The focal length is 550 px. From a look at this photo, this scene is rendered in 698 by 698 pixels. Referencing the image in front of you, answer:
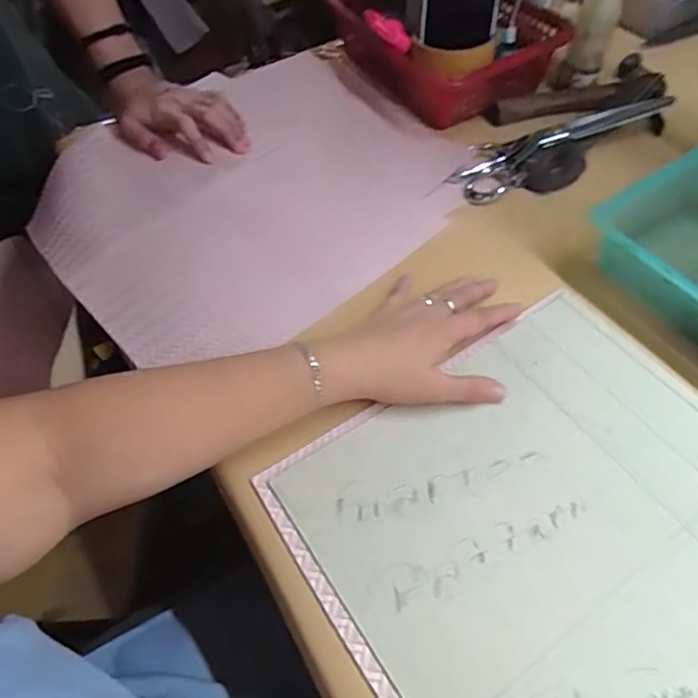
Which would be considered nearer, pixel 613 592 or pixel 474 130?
pixel 613 592

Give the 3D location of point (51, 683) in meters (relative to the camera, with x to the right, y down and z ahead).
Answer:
(-0.118, 0.133, 0.217)

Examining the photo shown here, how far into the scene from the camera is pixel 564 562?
0.35m

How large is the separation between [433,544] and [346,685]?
96mm

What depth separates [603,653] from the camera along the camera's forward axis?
12.46 inches

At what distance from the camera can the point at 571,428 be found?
1.322 ft

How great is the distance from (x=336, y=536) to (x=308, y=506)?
0.03 m

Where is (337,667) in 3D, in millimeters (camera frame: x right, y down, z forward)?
(-6, 187, 320)

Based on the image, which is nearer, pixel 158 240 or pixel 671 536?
pixel 671 536

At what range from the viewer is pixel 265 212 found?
20.82 inches

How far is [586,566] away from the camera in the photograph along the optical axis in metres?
0.34

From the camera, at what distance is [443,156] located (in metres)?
0.56

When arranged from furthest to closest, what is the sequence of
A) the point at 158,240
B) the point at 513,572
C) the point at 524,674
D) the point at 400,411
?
the point at 158,240 → the point at 400,411 → the point at 513,572 → the point at 524,674

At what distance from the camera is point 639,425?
0.40 metres

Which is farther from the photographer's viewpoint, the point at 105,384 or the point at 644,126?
the point at 644,126

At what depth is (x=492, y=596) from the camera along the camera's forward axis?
336mm

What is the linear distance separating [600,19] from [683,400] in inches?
16.01

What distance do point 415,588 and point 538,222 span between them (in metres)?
0.35

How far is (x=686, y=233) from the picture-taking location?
49.4 centimetres

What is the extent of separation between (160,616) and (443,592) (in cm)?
24.8

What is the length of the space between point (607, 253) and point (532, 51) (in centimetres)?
27.4

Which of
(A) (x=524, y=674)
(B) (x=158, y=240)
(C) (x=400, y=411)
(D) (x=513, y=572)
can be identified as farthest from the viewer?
(B) (x=158, y=240)

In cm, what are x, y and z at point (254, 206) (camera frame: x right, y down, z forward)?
(-9.0, -13.7, 53.0)
